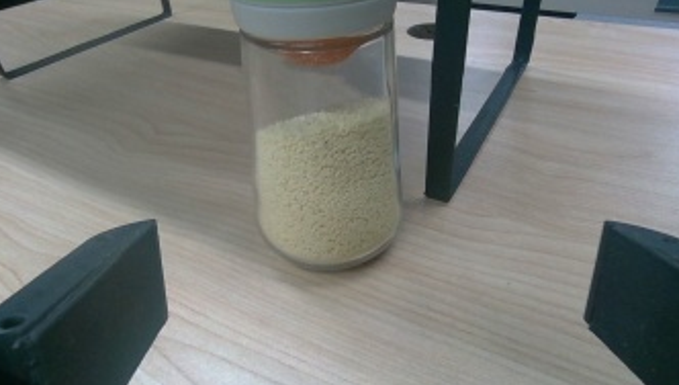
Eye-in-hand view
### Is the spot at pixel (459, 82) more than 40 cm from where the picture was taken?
no

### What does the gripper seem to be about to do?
Probably grasp the glass jar

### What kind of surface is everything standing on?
Everything is standing on a light tabletop with a wood-grain pattern.

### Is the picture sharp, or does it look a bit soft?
It looks a bit soft and grainy, though the main things are still easy to make out.

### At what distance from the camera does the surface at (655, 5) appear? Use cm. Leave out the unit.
117.5

